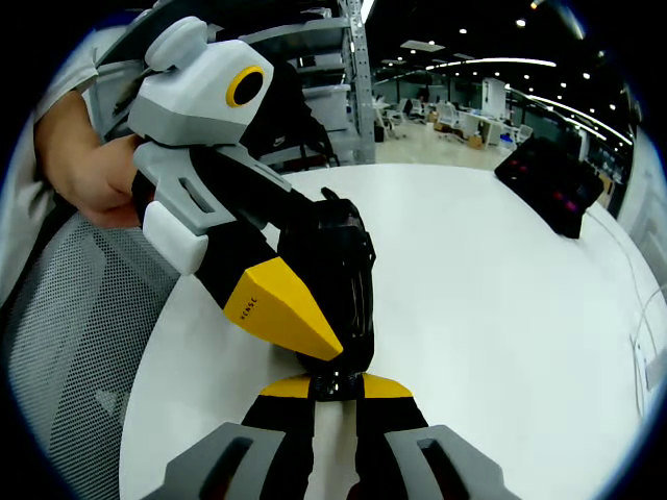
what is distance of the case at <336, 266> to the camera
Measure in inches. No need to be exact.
Around 4 inches.
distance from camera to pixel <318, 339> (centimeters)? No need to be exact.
8 centimeters.
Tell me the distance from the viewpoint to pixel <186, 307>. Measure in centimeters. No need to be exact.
About 18 centimeters.
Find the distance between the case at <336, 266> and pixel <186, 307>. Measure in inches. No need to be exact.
Roughly 7 inches in a straight line.
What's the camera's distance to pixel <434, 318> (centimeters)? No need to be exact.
Roughly 15 centimeters from the viewpoint.
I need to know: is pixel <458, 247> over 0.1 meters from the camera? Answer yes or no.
yes
